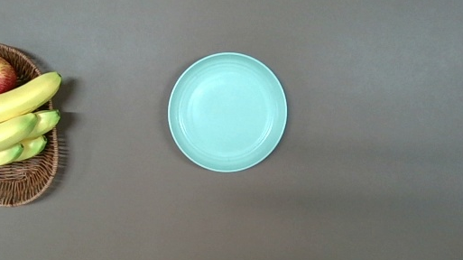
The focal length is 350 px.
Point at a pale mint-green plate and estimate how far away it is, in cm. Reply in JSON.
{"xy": [228, 113], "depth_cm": 60.3}
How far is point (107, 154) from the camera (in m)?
0.624
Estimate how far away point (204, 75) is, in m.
0.589
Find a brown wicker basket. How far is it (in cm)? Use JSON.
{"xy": [4, 186], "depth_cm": 62.7}
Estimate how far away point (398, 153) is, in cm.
61.7
